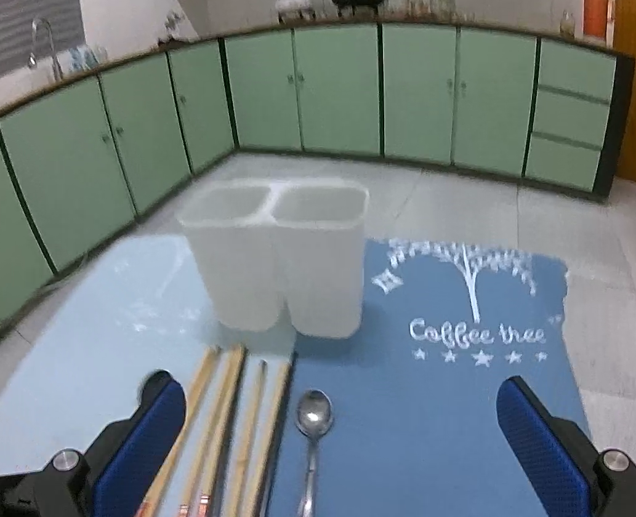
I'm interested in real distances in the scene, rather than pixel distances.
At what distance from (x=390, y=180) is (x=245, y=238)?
1.59m

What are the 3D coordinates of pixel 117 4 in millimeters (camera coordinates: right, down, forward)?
(-1231, -1541, 1651)

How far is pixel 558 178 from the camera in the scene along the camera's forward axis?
1.53 m

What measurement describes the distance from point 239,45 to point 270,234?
201.2 centimetres

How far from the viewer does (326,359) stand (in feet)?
1.04

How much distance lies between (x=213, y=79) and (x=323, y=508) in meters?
2.17

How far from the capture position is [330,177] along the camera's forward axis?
73.07 inches

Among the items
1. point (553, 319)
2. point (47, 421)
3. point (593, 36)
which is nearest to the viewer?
point (47, 421)

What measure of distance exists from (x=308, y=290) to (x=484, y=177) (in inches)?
67.24

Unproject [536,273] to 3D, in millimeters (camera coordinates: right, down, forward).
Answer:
(251, 15, 383)

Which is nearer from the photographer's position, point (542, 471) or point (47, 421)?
point (542, 471)

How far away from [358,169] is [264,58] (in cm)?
81.4

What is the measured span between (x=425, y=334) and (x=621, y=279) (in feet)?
4.09

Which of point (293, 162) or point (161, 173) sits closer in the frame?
point (161, 173)

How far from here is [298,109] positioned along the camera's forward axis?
1.96 metres

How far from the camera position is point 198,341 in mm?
346

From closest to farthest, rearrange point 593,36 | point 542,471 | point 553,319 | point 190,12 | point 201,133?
point 542,471 < point 553,319 < point 593,36 < point 201,133 < point 190,12

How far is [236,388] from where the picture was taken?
0.980ft

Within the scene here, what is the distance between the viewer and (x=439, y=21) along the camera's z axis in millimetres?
1382

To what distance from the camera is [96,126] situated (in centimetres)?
131.0

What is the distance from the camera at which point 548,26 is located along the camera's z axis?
1512 mm

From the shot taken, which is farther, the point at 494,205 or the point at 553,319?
the point at 494,205

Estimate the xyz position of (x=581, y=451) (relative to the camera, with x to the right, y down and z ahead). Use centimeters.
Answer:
(5.7, 4.2, 6.0)
